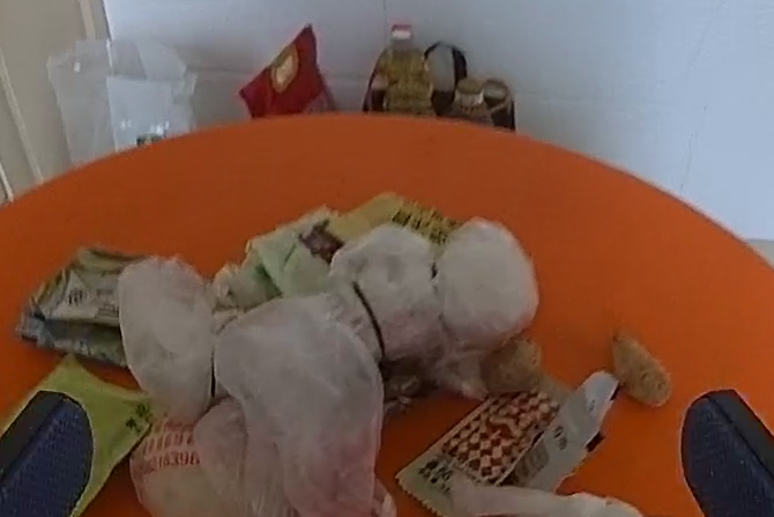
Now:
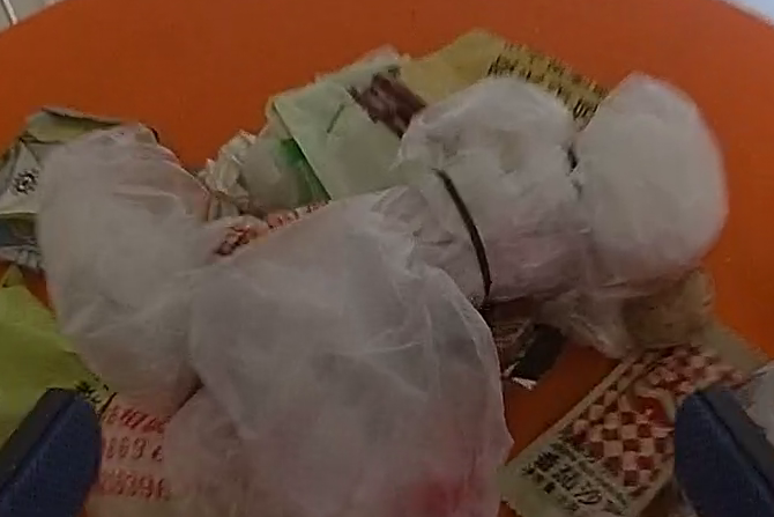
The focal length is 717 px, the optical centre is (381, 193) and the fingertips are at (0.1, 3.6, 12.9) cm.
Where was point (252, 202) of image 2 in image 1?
[237, 304]
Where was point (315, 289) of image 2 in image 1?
[280, 335]
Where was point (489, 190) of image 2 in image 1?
[380, 291]
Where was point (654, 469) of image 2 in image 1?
[503, 465]
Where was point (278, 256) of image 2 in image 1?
[258, 322]
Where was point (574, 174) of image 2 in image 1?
[434, 280]
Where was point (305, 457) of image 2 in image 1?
[279, 434]
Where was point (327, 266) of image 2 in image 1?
[285, 324]
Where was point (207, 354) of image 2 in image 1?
[224, 371]
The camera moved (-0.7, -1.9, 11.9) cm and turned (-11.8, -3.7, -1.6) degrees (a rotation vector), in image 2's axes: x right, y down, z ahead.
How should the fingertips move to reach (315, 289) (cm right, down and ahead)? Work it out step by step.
Same point in image 1: (280, 335)
Lens distortion: small
Without the rotation = (280, 335) rotated by (11.8, 3.7, 1.6) degrees = (327, 183)
Shift in y = 183 - 289 = -106 px
Pixels from centre = 183 - 193 = -10 px
Depth = (focal length * move down - pixels from centre * move ahead) / shift = (717 * (-1.9) - (-10) * 11.9) / (-106) = (-1362.3 - (-119)) / (-106) = -1243.3 / (-106) = 11.7 cm
Right of the camera = (x - centre x) * depth / focal length = (315 - 381) * 11.7 / 717 = -1.1 cm
Down from the camera = (y - centre y) * depth / focal length = (289 - 193) * 11.7 / 717 = 1.6 cm
Offset = (right, down, depth) - fingertips = (-1.1, 1.6, 11.7) - (0.1, 3.6, 12.9) = (-1.2, -2.0, -1.2) cm
Would closing now pinch that exact spot? no
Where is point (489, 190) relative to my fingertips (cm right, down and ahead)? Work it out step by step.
Same point in image 1: (380, 291)
Lens distortion: small
Without the rotation = (380, 291) rotated by (11.8, 3.7, 1.6) degrees = (426, 143)
Shift in x = 426 - 489 = -63 px
Pixels from centre = 426 - 381 = 45 px
Depth = (focal length * move right - pixels from centre * move ahead) / shift = (717 * (-0.7) - 45 * 11.9) / (-63) = (-501.9 - 535.5) / (-63) = -1037.4 / (-63) = 16.5 cm
Right of the camera = (x - centre x) * depth / focal length = (489 - 381) * 16.5 / 717 = 2.5 cm
Down from the camera = (y - centre y) * depth / focal length = (190 - 193) * 16.5 / 717 = -0.1 cm
Offset = (right, down, depth) - fingertips = (2.5, -0.1, 16.5) - (0.1, 3.6, 12.9) = (2.4, -3.7, 3.6) cm
Would closing now pinch that exact spot? no
